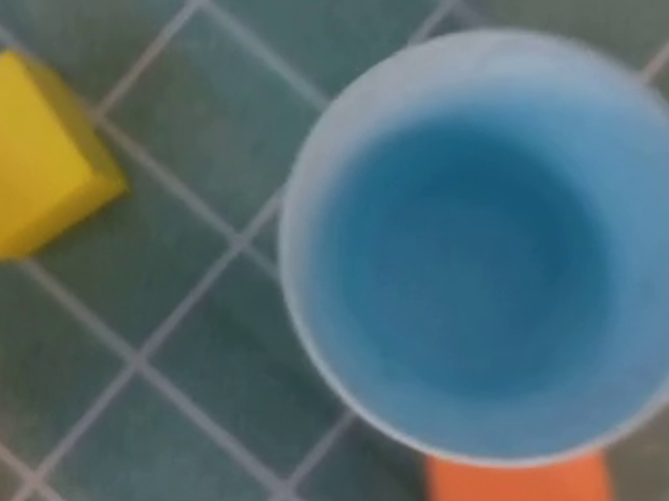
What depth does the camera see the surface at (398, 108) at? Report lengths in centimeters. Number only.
26.9
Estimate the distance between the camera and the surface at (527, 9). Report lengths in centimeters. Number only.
31.0
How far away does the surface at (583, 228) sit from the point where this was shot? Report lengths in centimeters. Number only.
29.1
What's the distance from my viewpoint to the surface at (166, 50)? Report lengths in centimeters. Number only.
30.7
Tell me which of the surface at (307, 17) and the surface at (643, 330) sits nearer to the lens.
surface at (643, 330)
